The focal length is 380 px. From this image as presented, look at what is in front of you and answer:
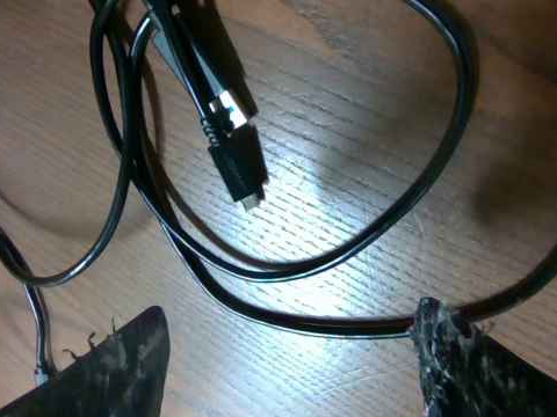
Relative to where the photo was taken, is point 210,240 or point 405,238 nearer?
point 405,238

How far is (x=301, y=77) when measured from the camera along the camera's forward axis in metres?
0.118

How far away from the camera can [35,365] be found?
10.22 inches

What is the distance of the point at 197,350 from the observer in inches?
7.27

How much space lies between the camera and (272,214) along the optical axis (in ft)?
0.459

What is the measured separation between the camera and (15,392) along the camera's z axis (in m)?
0.289

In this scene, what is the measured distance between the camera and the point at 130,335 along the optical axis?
79 mm

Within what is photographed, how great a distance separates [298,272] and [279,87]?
0.067 meters

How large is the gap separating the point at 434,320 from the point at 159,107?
11.9 centimetres

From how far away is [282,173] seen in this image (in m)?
0.132

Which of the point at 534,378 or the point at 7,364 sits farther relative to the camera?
the point at 7,364

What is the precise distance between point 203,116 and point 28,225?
0.468 feet

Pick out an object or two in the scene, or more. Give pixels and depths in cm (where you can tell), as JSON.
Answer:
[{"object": "plug", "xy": [239, 174], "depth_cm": 12.9}, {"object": "black cable", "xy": [376, 327]}]

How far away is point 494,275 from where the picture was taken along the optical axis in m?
0.115

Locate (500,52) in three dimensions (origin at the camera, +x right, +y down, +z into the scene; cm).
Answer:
(5.7, -4.0, 9.5)

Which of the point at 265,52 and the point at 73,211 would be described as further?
the point at 73,211

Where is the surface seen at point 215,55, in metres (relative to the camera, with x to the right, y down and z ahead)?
(-0.021, -0.050, 0.123)

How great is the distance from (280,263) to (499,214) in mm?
77
